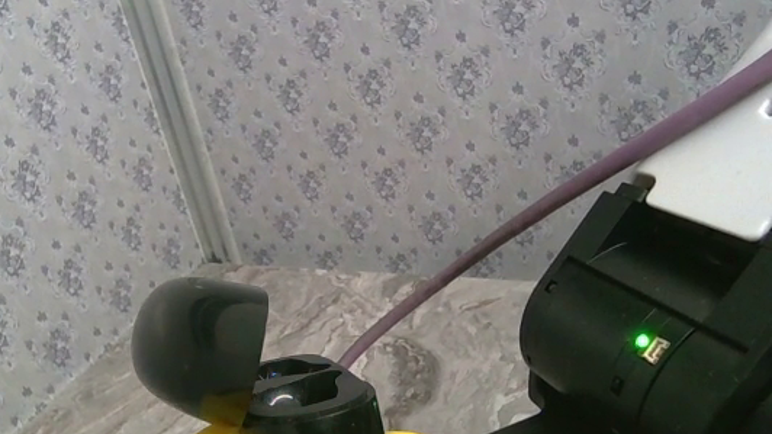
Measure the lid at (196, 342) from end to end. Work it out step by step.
Actual size ≈ 1.9 cm
Edge pixels: (184, 412), (208, 279)
Apparent size = √((208 - 184)² + (412 - 279)²) = 135 px
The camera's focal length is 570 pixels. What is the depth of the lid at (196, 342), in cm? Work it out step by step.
Distance = focal length × actual size / apparent size = 570 × 1.9 / 135 = 8.0 cm
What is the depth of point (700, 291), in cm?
15.1
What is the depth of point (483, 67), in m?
0.642
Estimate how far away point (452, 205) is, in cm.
74.1
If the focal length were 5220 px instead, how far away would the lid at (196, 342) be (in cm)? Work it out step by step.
Distance = focal length × actual size / apparent size = 5220 × 1.9 / 135 = 73.5 cm
